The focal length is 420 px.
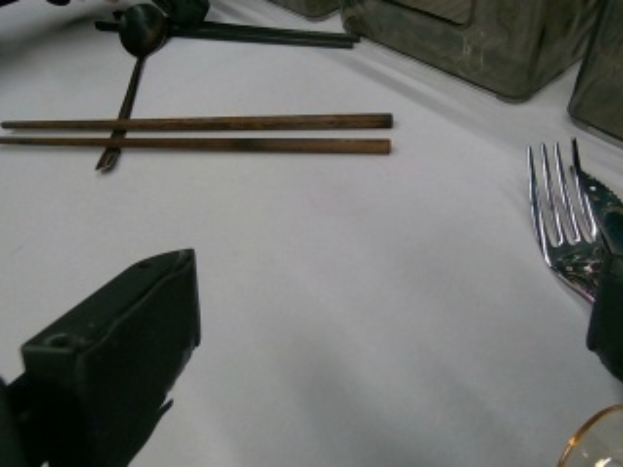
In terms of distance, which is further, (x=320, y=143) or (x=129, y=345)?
(x=320, y=143)

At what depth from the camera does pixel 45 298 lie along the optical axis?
7.70 inches

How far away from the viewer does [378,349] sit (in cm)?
14.5

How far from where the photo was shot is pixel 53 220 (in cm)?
22.9

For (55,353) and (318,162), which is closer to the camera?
(55,353)

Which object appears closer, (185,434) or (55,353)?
(55,353)

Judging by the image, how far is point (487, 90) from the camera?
0.720 feet

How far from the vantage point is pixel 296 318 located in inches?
6.31

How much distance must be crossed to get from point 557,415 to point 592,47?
147 mm

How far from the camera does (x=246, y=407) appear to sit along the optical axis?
143mm

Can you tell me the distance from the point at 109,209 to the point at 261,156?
8.1 cm

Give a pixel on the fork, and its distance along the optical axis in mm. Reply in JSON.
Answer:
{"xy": [567, 220], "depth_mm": 159}

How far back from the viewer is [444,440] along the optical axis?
0.402 ft

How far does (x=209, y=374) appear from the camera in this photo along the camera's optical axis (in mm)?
154

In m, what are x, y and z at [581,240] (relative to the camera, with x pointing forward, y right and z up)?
(0.151, 0.102, -0.003)

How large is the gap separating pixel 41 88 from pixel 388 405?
340 millimetres

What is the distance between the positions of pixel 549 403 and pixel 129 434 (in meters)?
0.116

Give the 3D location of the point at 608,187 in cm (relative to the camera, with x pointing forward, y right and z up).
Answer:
(16.4, 12.3, 1.9)
